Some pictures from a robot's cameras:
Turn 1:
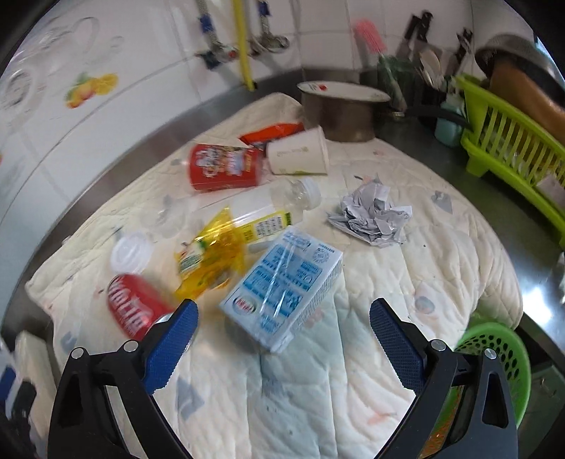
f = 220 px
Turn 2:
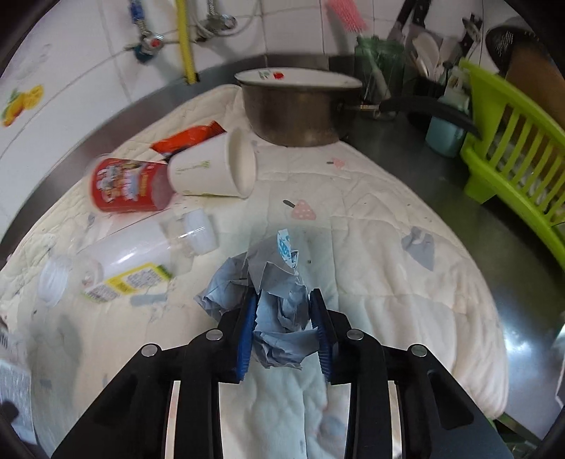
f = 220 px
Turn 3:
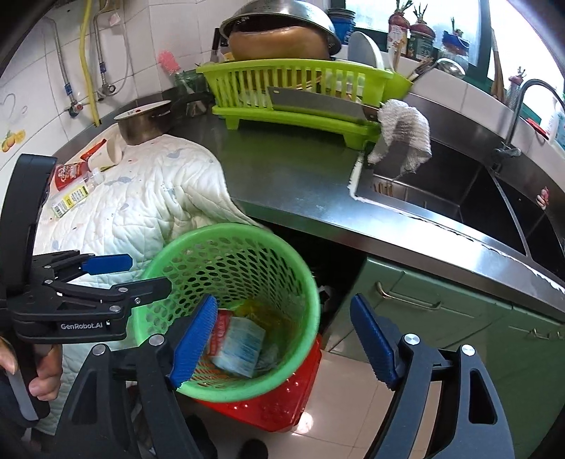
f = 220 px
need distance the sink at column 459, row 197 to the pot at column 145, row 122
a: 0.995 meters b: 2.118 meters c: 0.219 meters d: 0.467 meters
a

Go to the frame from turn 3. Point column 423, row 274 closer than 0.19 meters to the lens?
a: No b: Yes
a

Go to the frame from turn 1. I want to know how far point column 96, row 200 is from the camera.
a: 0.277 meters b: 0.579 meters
a

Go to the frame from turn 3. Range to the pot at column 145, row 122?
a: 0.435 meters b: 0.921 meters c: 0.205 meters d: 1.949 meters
a

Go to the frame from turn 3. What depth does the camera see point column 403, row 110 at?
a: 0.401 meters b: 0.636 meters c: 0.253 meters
c

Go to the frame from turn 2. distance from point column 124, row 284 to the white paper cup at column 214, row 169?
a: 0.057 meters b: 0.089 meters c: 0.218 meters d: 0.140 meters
d

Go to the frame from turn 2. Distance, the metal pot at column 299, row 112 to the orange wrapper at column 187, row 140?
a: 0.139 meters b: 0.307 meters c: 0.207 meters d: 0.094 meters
a

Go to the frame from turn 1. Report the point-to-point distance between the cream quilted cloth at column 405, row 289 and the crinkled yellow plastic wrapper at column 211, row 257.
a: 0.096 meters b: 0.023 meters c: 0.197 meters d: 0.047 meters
c

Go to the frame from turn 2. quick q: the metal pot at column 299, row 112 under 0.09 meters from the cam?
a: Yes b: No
b

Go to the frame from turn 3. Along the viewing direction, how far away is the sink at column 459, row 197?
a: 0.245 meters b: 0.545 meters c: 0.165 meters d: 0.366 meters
b

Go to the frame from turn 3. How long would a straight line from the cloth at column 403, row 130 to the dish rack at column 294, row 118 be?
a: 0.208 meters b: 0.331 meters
a

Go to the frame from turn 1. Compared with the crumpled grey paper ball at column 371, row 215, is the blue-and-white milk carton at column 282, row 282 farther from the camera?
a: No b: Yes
a

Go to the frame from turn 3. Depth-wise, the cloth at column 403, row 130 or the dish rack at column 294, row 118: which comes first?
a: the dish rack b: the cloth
b

